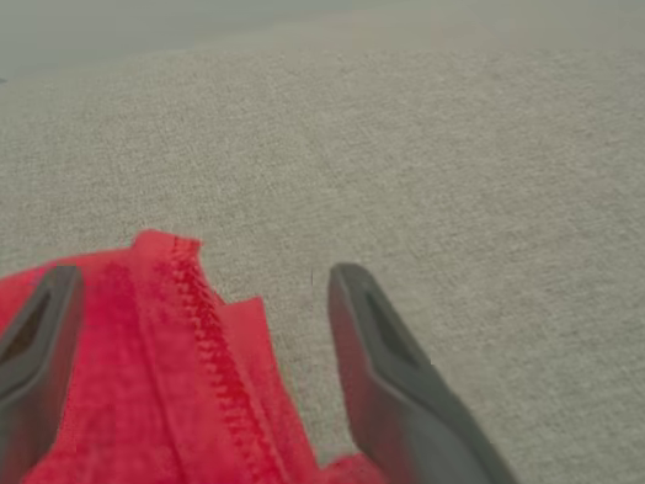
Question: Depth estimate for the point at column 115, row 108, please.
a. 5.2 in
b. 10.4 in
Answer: b

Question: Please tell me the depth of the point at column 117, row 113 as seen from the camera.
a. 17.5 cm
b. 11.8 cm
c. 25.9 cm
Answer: c

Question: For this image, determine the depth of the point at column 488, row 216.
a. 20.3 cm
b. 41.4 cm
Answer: a

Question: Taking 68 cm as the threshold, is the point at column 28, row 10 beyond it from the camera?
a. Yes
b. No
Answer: b

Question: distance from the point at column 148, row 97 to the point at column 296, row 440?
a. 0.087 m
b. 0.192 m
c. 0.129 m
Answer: b

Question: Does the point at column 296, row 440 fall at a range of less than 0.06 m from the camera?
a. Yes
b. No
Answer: b

